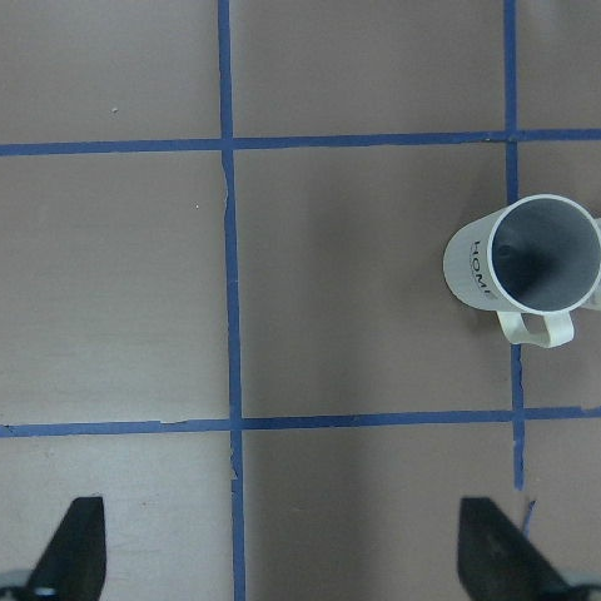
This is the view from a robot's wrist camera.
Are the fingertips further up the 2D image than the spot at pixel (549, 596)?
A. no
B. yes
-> B.
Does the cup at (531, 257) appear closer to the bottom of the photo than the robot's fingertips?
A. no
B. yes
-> A.
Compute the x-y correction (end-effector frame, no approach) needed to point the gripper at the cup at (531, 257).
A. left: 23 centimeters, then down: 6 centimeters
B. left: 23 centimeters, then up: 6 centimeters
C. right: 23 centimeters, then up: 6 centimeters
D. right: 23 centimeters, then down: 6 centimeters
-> C.
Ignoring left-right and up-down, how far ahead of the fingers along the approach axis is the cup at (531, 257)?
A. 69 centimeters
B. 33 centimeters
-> B.
